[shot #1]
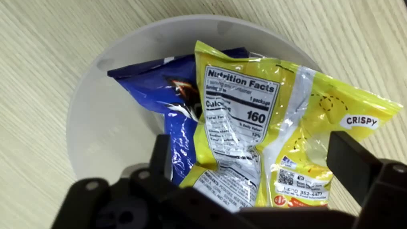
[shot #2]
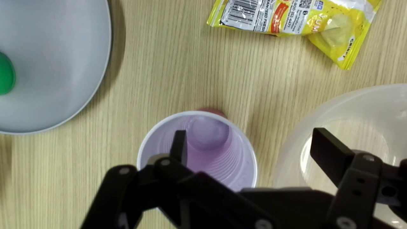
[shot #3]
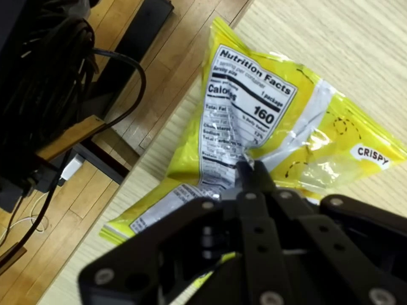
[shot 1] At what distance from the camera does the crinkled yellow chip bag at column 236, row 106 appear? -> Close to 19.3 cm.
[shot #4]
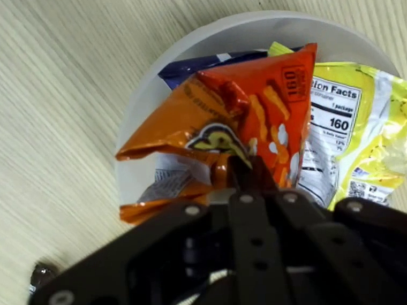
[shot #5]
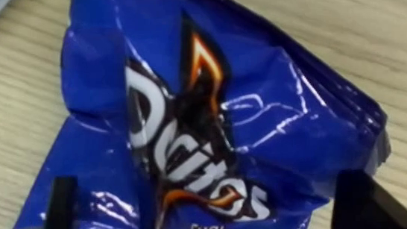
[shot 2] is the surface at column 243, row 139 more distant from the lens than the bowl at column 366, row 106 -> No.
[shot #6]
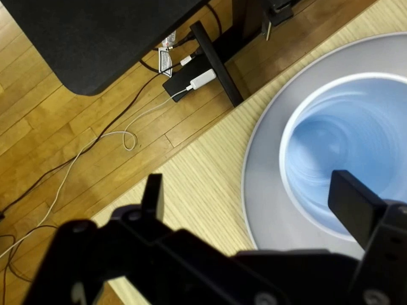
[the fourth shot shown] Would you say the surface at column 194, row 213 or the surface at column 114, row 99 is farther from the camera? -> Probably the surface at column 114, row 99.
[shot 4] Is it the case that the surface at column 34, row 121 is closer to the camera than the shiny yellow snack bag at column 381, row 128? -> No.
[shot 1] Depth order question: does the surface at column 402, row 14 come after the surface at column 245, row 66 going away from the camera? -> Yes.
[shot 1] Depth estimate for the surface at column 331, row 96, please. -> About 17.8 cm.
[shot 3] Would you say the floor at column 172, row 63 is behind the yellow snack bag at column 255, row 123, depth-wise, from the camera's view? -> Yes.
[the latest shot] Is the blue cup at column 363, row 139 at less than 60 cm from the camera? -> Yes.
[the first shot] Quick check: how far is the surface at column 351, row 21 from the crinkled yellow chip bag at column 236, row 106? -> Close to 14.1 cm.
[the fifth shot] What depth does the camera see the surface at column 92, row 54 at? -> Roughly 14.9 cm.
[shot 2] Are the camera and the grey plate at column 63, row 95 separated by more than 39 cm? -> No.
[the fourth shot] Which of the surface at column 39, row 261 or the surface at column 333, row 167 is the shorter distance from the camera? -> Pretty sure it's the surface at column 333, row 167.
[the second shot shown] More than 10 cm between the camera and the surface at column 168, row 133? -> Yes.
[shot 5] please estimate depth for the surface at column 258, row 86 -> Its depth is about 15.4 cm.
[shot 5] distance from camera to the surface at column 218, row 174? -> I'd say 15.6 cm.
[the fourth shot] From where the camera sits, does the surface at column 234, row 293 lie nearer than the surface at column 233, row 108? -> Yes.
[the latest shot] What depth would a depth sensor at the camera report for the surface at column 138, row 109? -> Close to 101.7 cm.
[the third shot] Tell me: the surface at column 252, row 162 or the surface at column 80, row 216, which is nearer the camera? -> That would be the surface at column 252, row 162.
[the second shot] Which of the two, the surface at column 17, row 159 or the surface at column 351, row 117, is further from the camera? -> The surface at column 17, row 159 is deeper.
